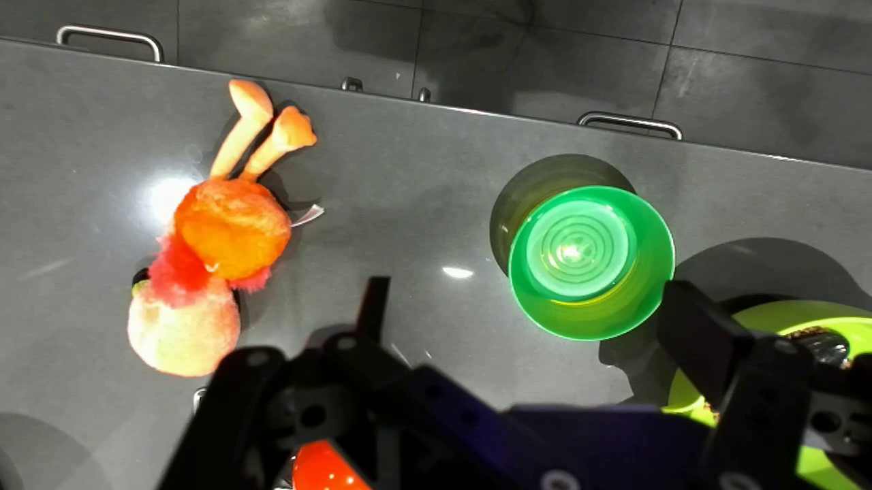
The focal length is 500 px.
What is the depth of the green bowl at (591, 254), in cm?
38.1
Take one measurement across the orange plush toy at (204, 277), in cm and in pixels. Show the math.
True size ~ 22.6 cm
Edge pixels: (161, 370), (283, 109)
Size in the image = sqrt((283 - 161)**2 + (370 - 109)**2) = 288 px
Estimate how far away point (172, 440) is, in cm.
49.2
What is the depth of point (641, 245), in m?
0.398
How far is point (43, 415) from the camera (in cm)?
49.2
